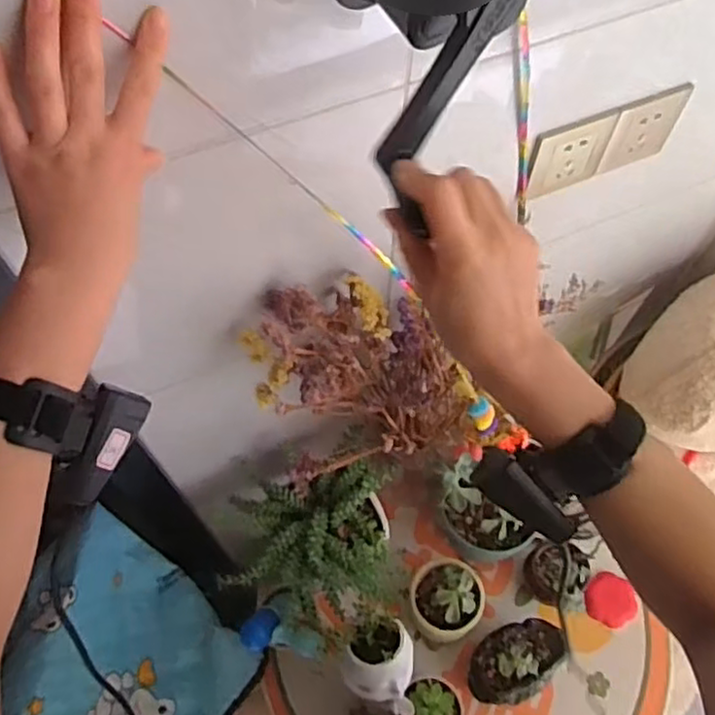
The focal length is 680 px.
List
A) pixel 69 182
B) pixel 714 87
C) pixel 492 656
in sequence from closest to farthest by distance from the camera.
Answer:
pixel 69 182
pixel 714 87
pixel 492 656

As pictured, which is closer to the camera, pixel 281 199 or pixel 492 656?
pixel 281 199

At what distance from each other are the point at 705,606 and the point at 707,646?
23 mm

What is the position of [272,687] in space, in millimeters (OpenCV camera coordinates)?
(-120, 464, 958)

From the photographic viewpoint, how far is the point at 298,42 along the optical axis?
861mm

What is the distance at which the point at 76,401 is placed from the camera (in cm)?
37.4

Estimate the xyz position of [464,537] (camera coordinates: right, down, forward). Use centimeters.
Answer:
(14.5, 24.4, 92.0)

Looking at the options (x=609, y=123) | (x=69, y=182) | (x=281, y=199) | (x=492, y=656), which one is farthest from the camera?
(x=492, y=656)

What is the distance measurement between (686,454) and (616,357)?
178mm

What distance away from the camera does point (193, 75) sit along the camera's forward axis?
855 mm

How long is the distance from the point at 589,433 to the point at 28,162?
1.149 ft

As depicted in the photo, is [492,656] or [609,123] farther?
[492,656]

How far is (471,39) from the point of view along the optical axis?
0.359m

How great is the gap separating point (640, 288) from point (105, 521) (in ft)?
2.940

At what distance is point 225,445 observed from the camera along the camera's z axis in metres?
0.930

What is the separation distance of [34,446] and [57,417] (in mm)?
19

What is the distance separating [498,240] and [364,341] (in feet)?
1.062

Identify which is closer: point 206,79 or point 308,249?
point 308,249

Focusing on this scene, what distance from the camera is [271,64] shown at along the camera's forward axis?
87.1 centimetres

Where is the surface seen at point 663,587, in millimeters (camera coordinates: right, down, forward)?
(175, 132, 389)

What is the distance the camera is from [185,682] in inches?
35.38

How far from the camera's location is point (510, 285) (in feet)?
1.270

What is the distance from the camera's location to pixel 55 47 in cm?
35.2
